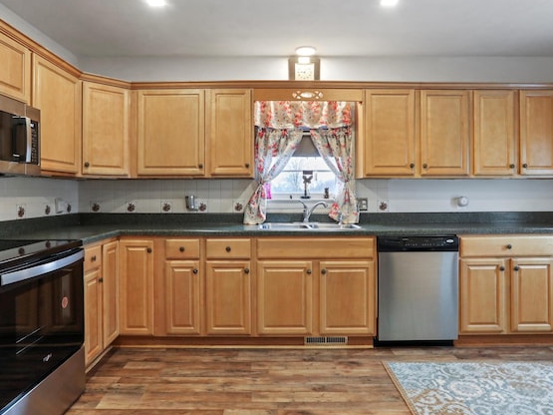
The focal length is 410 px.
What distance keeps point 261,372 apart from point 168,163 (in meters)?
1.83

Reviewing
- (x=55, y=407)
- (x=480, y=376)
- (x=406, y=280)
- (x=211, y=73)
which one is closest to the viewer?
(x=55, y=407)

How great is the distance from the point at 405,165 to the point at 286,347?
5.86 feet

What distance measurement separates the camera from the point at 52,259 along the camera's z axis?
6.96 feet

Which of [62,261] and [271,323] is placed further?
[271,323]

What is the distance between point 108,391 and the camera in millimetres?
2478

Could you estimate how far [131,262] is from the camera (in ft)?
10.4

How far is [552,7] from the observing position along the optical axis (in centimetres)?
284

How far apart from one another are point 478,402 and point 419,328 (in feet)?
2.89

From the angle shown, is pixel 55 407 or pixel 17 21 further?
pixel 17 21

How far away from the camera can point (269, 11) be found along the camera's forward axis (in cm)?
289

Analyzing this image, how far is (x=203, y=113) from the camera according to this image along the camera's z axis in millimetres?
3455

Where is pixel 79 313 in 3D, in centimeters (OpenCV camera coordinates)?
(-117, 63, 244)

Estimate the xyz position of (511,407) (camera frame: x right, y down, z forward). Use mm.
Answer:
(1303, 1108, 2245)

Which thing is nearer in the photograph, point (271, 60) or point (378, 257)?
point (378, 257)

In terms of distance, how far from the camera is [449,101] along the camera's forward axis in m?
3.46

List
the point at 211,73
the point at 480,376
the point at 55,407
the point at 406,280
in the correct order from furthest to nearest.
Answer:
the point at 211,73, the point at 406,280, the point at 480,376, the point at 55,407

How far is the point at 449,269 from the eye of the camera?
3.16 metres

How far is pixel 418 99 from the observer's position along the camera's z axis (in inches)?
136

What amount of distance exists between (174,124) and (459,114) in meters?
2.40

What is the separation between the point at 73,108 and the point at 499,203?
12.2ft

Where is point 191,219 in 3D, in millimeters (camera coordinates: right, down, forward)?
(-780, 116, 3775)

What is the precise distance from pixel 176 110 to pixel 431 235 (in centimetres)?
231
